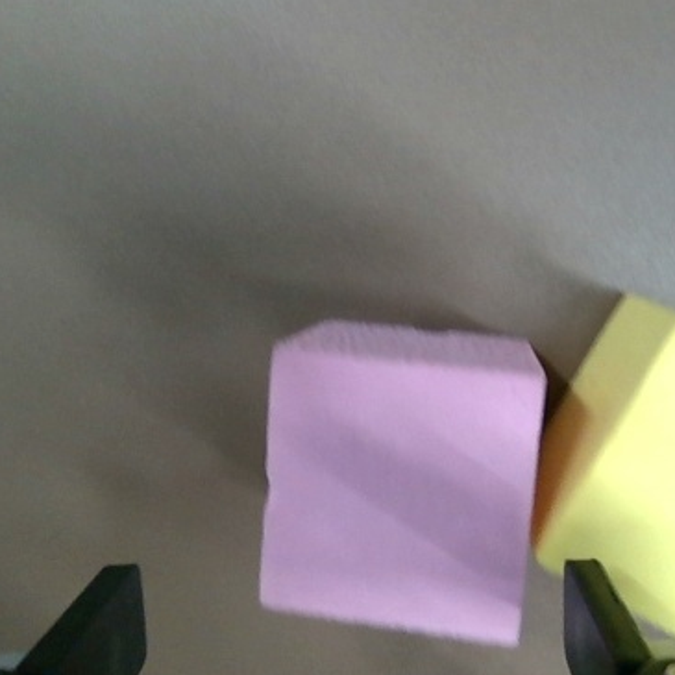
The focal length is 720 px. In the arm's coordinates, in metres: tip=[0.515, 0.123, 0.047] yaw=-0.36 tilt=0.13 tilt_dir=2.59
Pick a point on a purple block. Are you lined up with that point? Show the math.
Purple block: pixel (404, 428)
Going straight down, the gripper lands at: (354, 570)
Gap right in the picture ~ 0.013 m
Gap up in the picture ~ 0.035 m
Picture right, in the arm's axes = (cos(yaw), sin(yaw)) = (cos(-0.36), sin(-0.36)) = (0.936, -0.352)
Picture up, in the arm's axes = (-sin(yaw), cos(yaw)) = (0.352, 0.936)
Move = gap right * picture right + gap up * picture up = 0.013 * (0.936, -0.352) + 0.035 * (0.352, 0.936) = (0.024, 0.028) m
Goal = tip + move = (0.515, 0.123) + (0.024, 0.028) = (0.539, 0.151) m
Distance to move = sqrt(0.024**2 + 0.028**2) = 0.037 m
Lined up (within 0.02 m)? 0.037 >= 0.02, so no
